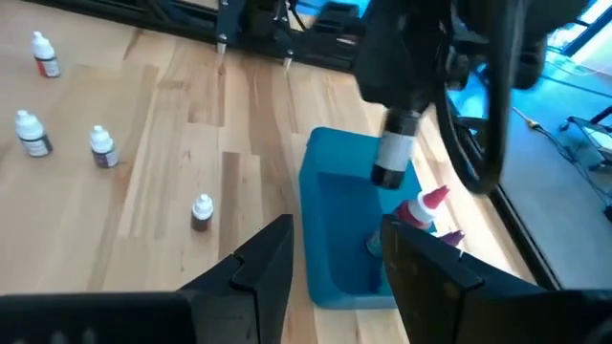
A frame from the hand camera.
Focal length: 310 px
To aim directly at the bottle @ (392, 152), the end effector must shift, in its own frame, down.
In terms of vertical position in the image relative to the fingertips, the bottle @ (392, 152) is further up.
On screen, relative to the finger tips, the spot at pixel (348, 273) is lower.
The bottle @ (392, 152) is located 0.21 meters from the end effector's fingertips.
